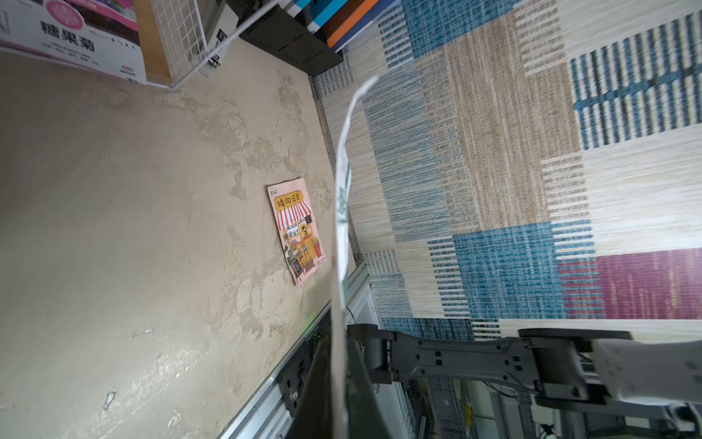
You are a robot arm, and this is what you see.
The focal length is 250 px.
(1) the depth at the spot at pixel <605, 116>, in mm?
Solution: Close to 442 mm.
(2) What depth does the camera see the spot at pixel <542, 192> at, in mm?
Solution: Approximately 505 mm.
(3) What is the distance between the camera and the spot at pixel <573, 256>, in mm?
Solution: About 505 mm from the camera.
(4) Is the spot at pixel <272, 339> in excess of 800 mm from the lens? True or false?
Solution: false
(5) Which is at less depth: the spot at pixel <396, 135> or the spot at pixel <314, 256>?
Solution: The spot at pixel <314, 256>, by the look of it.
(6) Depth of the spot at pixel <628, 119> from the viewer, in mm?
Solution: The camera is 430 mm from the spot at pixel <628, 119>.
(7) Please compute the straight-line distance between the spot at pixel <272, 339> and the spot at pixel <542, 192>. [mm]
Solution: Around 581 mm, point to point.
